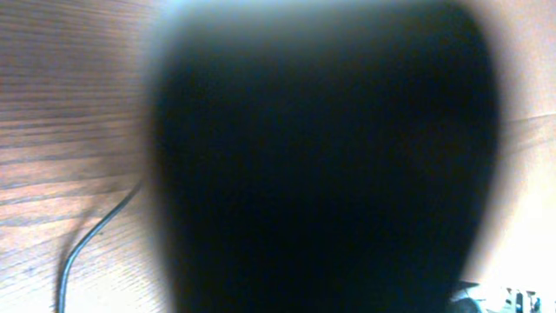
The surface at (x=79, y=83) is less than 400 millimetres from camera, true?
yep

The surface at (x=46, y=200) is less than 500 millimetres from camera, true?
yep

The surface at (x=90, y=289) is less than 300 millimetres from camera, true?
yep

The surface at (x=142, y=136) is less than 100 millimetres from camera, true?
nope

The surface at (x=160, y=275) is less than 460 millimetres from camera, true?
yep

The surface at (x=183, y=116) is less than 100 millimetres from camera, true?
nope

